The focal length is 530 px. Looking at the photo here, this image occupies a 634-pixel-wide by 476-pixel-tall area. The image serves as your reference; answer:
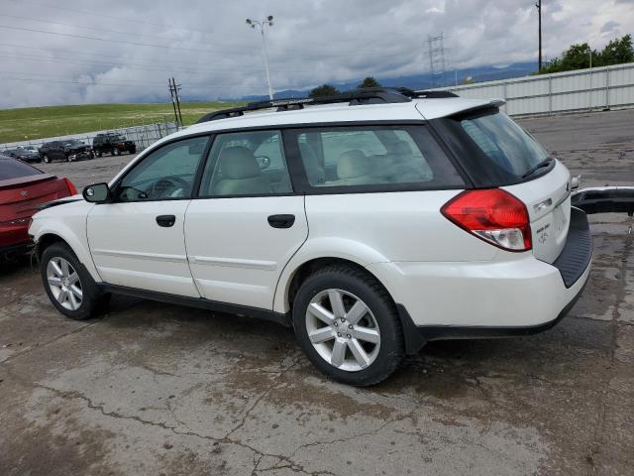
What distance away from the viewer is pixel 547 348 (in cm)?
348

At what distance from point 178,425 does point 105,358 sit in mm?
1298

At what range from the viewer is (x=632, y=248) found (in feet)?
17.6

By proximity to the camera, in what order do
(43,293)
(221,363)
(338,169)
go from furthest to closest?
(43,293), (221,363), (338,169)

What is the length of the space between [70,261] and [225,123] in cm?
209

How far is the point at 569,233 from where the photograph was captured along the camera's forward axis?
3.46 metres

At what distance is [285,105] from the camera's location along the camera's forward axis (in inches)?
149

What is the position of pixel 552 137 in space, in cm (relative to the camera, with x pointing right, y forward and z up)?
(749, 1683, 320)

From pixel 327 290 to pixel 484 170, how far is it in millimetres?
1107

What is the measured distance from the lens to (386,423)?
2.87 metres

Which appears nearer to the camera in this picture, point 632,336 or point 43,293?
point 632,336

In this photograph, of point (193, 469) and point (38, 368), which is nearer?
point (193, 469)

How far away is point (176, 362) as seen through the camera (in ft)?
12.7

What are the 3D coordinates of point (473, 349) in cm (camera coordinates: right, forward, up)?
(105, 357, -75)

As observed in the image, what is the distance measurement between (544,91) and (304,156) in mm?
27806

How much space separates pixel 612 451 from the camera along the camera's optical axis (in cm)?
246

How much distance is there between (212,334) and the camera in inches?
169

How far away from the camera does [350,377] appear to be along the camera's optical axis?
10.5ft

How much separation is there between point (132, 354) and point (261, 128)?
2.01m

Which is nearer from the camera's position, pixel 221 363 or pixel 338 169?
pixel 338 169

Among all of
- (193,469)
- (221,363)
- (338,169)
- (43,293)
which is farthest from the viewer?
(43,293)

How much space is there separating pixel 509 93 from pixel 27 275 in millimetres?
27067

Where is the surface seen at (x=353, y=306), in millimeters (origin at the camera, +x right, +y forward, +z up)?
(210, 3074, -400)
